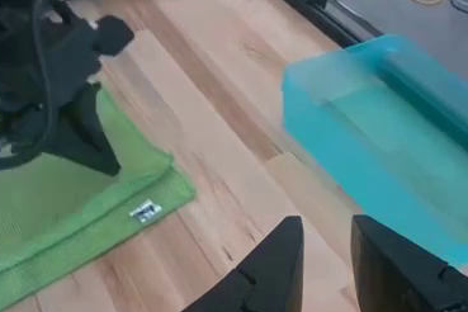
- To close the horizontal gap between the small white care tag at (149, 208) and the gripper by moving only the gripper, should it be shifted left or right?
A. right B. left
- B. left
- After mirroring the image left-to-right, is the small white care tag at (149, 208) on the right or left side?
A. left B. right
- B. right
